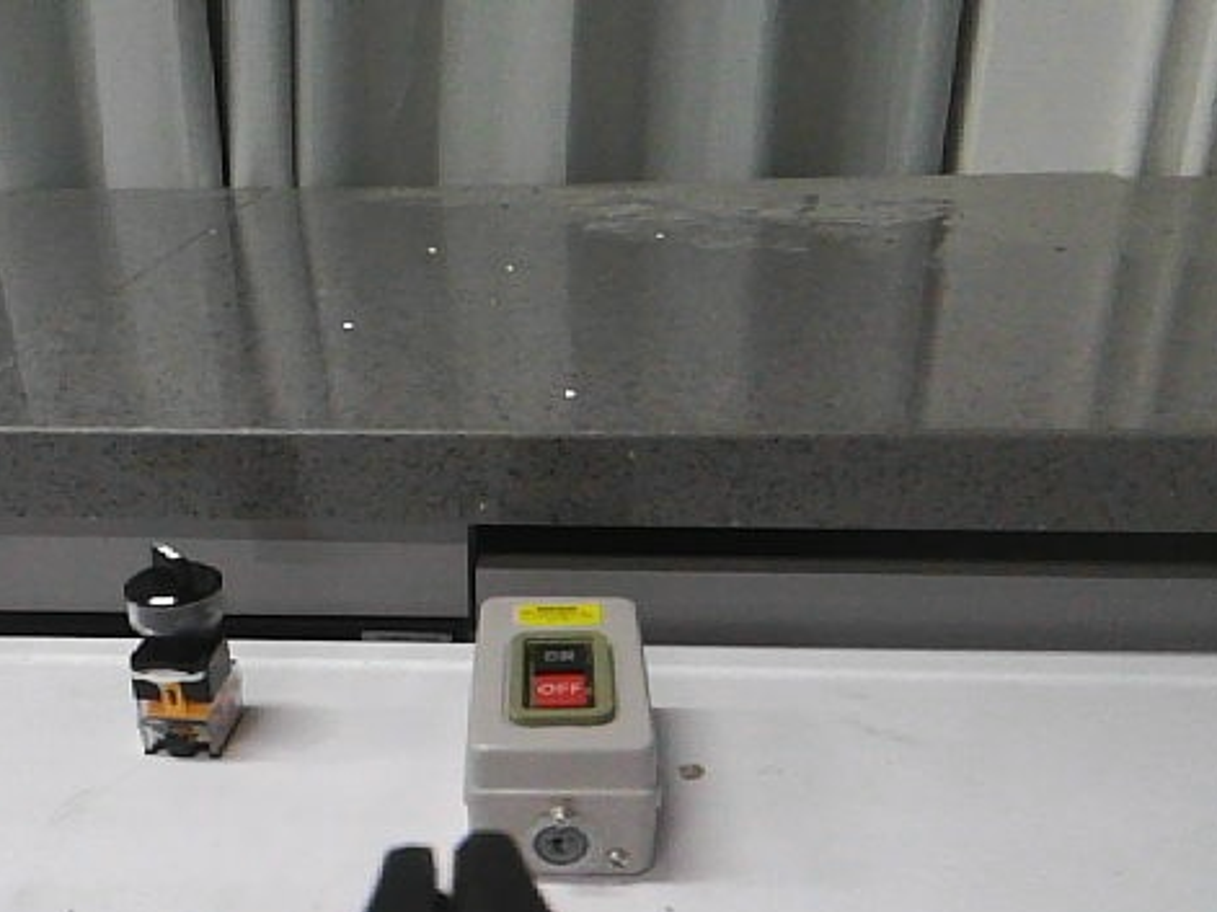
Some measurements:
width of the grey control box = 55 mm
depth reading for the grey control box = 375 mm
